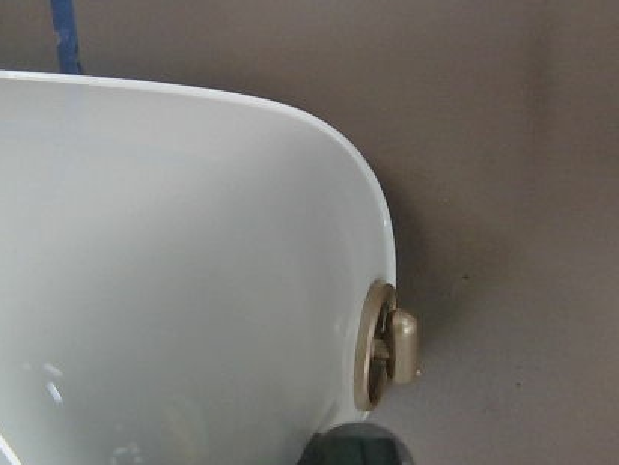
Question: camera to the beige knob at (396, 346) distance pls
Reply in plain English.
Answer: Relative to the camera, the beige knob at (396, 346) sits at a depth of 8.3 in.

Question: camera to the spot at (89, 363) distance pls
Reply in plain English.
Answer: Relative to the camera, the spot at (89, 363) sits at a depth of 4.6 in.

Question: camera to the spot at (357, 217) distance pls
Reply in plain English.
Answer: Relative to the camera, the spot at (357, 217) sits at a depth of 8.3 in.

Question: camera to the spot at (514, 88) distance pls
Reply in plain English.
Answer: Relative to the camera, the spot at (514, 88) sits at a depth of 8.4 in.

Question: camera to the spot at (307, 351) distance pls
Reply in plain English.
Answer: Relative to the camera, the spot at (307, 351) sits at a depth of 6.7 in.

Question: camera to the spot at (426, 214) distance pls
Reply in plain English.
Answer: Relative to the camera, the spot at (426, 214) sits at a depth of 9.4 in.

